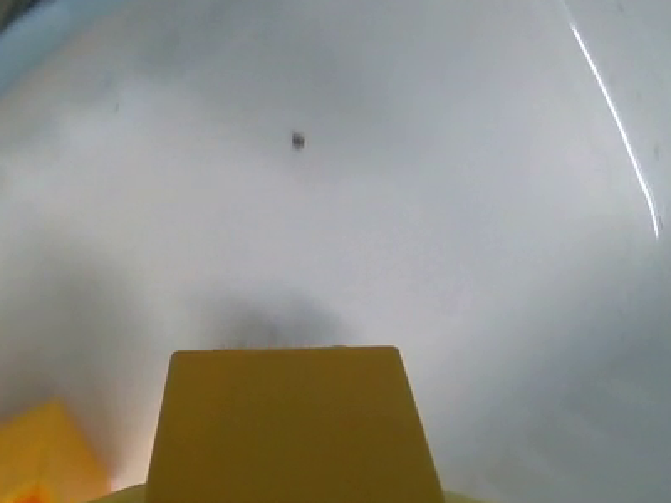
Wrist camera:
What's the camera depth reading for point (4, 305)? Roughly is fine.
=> Approx. 143 millimeters.
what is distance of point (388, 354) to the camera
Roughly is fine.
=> Approx. 94 millimeters.
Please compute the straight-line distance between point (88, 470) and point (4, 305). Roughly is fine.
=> Approx. 43 millimeters.
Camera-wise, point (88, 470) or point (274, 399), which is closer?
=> Point (274, 399).
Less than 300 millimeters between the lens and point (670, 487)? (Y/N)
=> Y.
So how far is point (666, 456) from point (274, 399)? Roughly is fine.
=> Approx. 123 millimeters.
